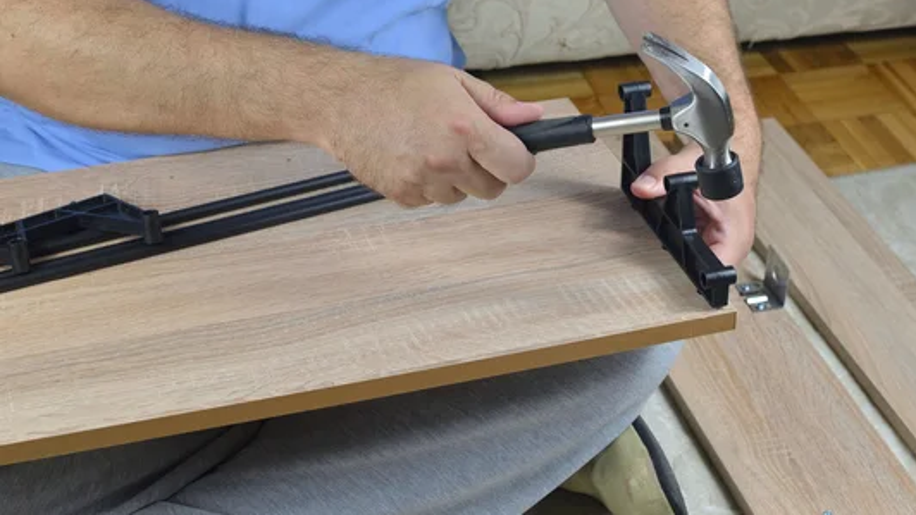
1. Verify: width of the hammer at (x=674, y=117) > 20 centimeters?
no
2. So how far away from us is the hammer at (x=674, y=117) in this picture?
134 centimeters
